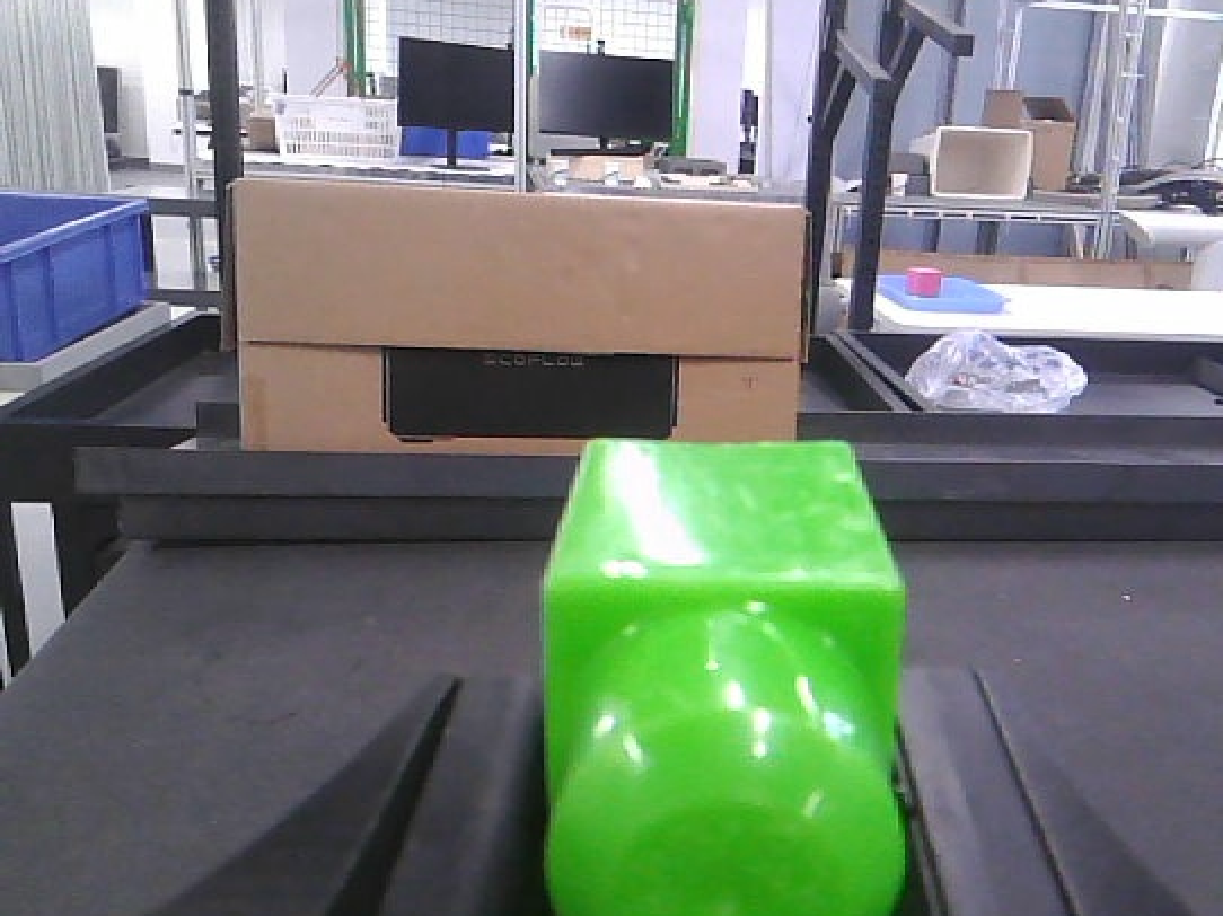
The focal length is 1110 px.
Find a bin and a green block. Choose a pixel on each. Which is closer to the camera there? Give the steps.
Bin: pixel (66, 274), depth ≈ 143.0 cm
Green block: pixel (723, 580), depth ≈ 9.4 cm
Depths: 9.4 < 143.0
Closer: green block
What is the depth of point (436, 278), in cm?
86.5
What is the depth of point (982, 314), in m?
2.110
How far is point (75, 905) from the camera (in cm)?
50.4
